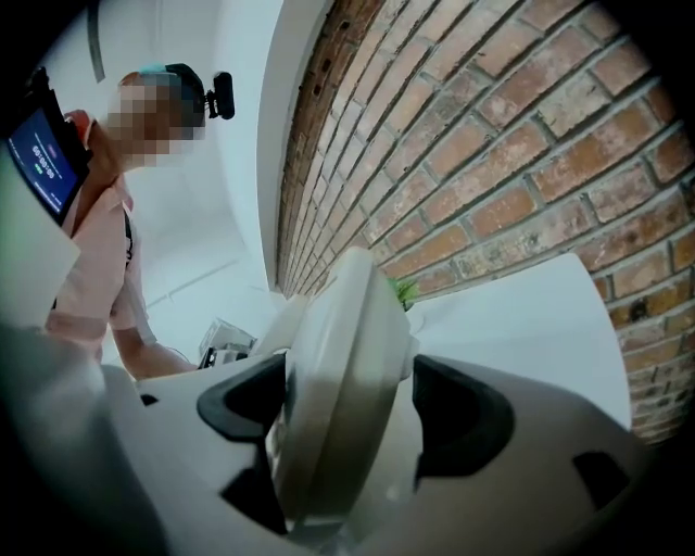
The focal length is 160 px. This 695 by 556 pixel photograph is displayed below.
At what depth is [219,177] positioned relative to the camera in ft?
5.917

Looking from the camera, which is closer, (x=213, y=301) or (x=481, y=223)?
(x=481, y=223)

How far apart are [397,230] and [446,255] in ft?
0.386

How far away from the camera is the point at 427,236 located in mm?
296

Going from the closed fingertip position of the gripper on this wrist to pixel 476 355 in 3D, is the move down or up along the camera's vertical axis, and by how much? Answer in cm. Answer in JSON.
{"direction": "down", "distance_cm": 3.1}

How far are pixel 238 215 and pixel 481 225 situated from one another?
2.161m

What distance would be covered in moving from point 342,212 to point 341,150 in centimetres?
17.0

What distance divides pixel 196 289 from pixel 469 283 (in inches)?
117.00

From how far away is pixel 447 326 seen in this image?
0.216 metres

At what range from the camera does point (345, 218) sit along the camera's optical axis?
1.540ft

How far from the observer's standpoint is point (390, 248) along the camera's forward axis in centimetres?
38.5

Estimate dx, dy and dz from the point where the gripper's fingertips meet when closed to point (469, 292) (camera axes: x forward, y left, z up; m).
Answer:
(0.147, -0.227, 0.022)

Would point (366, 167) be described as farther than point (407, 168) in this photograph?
Yes

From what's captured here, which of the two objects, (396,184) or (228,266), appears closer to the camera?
(396,184)

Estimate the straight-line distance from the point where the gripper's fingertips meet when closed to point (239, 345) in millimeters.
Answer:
174

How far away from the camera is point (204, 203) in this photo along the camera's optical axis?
1.999 meters

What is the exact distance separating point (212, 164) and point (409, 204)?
2.614 metres

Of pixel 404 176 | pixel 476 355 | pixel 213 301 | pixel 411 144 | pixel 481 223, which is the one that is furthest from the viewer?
pixel 213 301

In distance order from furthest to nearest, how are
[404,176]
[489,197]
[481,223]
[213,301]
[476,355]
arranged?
[213,301] → [404,176] → [481,223] → [489,197] → [476,355]

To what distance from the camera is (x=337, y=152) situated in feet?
1.215

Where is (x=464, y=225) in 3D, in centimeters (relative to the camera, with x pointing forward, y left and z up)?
(23.2, -19.5, 8.3)

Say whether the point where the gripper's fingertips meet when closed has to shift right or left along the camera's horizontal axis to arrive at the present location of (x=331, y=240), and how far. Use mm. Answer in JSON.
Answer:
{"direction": "left", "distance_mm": 47}

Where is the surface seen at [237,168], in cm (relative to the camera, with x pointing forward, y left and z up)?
(78.1, 66.0, 64.4)

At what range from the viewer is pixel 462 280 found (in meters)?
0.273

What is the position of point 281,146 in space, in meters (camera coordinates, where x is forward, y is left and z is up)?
(0.476, 0.231, 0.463)

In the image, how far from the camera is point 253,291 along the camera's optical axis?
7.349 ft

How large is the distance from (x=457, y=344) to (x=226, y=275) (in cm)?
279.8
